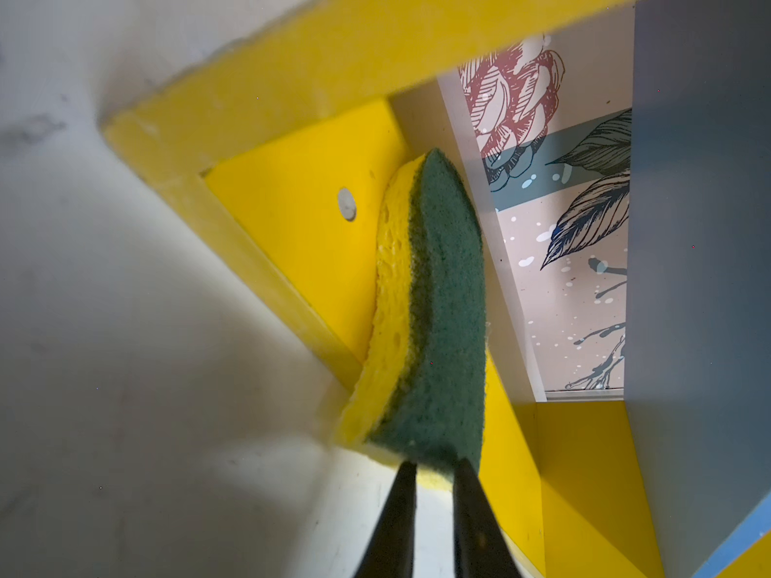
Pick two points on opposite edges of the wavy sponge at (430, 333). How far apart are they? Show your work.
Real size ≈ 10.4 cm
Endpoints: (405, 459), (461, 180)
Size in pixels = √((461 - 405)² + (459 - 180)²) = 285 px
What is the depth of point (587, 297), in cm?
63.6
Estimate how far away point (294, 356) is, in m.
0.092
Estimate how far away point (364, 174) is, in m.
0.116
